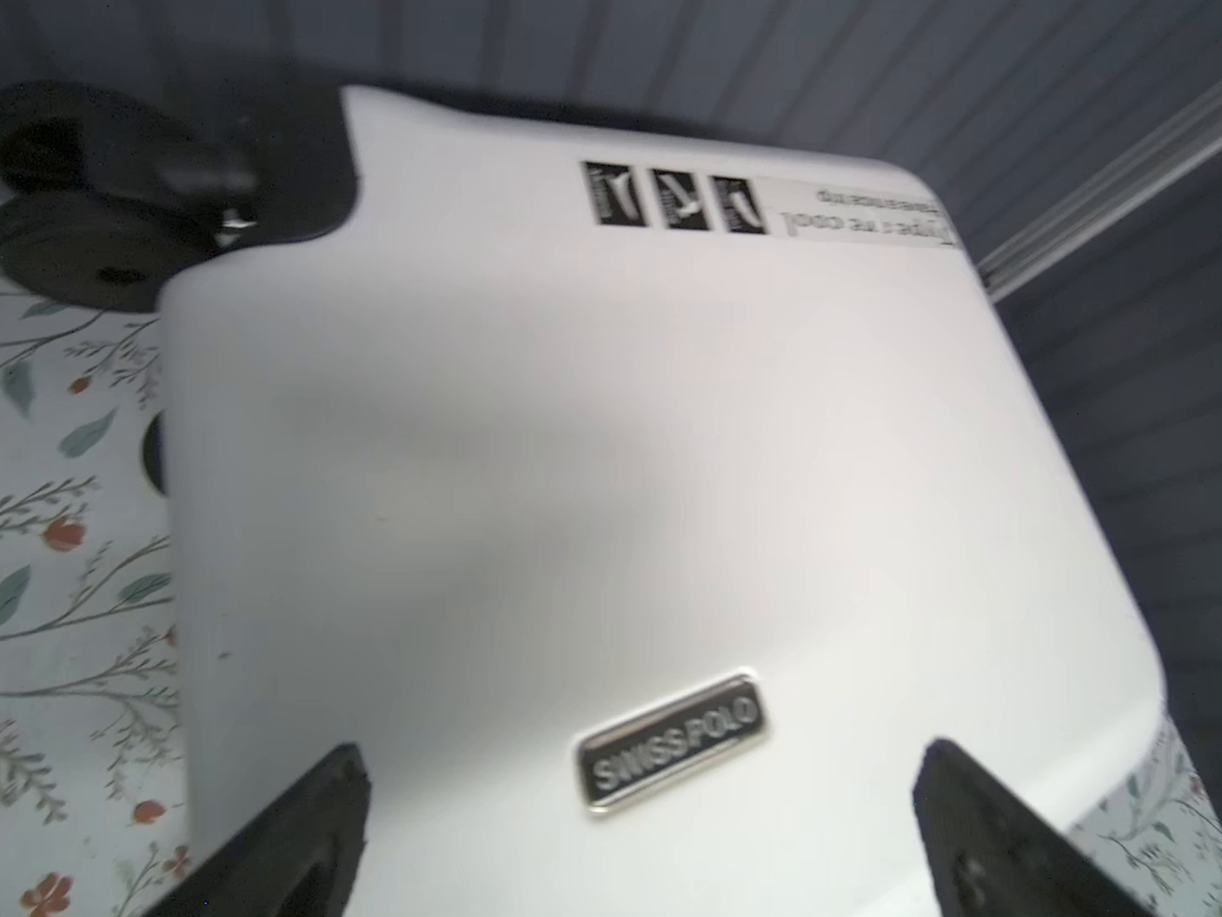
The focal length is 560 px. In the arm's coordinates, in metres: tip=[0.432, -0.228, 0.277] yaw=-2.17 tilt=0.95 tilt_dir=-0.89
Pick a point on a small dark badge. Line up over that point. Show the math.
Small dark badge: pixel (632, 756)
Spot straight below the gripper: (562, 763)
Offset right in the image ≈ 0.019 m
Offset up in the image ≈ 0.001 m
Image right, in the arm's axes = (cos(yaw), sin(yaw)) = (cos(-2.17), sin(-2.17)) = (-0.564, -0.826)
Image up, in the arm's axes = (-sin(yaw), cos(yaw)) = (0.826, -0.564)
Move = offset right × image right + offset up × image up = 0.019 × (-0.564, -0.826) + 0.001 × (0.826, -0.564) = (-0.010, -0.016) m
Target = tip + move = (0.432, -0.228) + (-0.010, -0.016) = (0.422, -0.244) m
Distance to move = √((-0.010)² + (-0.016)²) = 0.019 m
Already lined up (within 0.02 m)? 0.019 < 0.02, so yes
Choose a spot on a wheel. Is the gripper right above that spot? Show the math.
Wheel: pixel (85, 248)
Spot straight below the gripper: (562, 763)
Offset right in the image ≈ -0.143 m
Offset up in the image ≈ 0.130 m
Image right, in the arm's axes = (cos(yaw), sin(yaw)) = (cos(-2.17), sin(-2.17)) = (-0.564, -0.826)
Image up, in the arm's axes = (-sin(yaw), cos(yaw)) = (0.826, -0.564)
Move = offset right × image right + offset up × image up = -0.143 × (-0.564, -0.826) + 0.130 × (0.826, -0.564) = (0.188, 0.045) m
Target = tip + move = (0.432, -0.228) + (0.188, 0.045) = (0.620, -0.183) m
Distance to move = √(0.188² + 0.045²) = 0.193 m
Lined up (within 0.02 m)? 0.193 ≥ 0.02, so no
